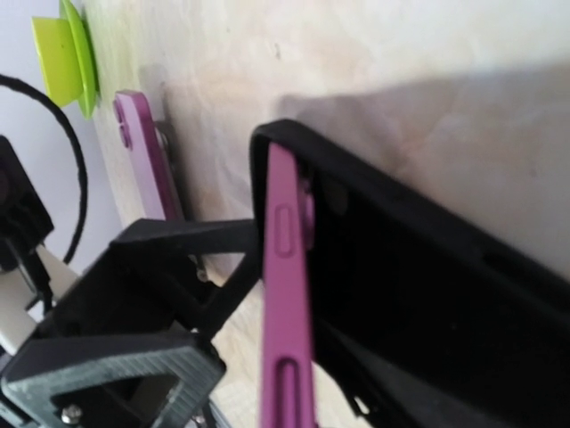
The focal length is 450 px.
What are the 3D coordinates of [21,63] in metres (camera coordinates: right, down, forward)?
(-0.375, -0.218, 0.587)

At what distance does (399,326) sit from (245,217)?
0.327ft

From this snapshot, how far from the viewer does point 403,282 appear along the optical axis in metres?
0.12

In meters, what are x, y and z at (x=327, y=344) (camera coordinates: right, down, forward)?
(0.016, 0.046, 0.156)

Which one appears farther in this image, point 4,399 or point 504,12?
point 4,399

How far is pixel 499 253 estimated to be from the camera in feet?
0.27

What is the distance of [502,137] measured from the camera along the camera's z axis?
0.257 ft

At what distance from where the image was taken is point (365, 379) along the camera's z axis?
144mm

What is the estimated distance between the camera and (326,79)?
0.394 feet

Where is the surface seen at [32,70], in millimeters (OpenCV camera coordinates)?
(-361, -208, 595)

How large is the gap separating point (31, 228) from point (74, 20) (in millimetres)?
358

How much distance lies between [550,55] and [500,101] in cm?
1.3

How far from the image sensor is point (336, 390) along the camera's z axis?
17.6 centimetres

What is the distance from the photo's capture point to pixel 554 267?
0.249ft

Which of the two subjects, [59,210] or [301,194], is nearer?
[301,194]

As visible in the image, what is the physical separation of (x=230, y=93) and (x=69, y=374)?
11.8 centimetres

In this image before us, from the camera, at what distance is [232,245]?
0.591ft

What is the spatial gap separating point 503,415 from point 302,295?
0.06 m

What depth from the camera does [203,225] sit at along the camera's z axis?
18.5 centimetres

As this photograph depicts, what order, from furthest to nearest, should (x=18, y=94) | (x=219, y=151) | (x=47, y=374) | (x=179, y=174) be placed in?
1. (x=18, y=94)
2. (x=179, y=174)
3. (x=219, y=151)
4. (x=47, y=374)

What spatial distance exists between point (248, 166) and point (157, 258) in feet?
0.19

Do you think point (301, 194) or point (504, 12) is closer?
point (504, 12)

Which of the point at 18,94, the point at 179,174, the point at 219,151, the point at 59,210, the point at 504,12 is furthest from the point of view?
the point at 59,210
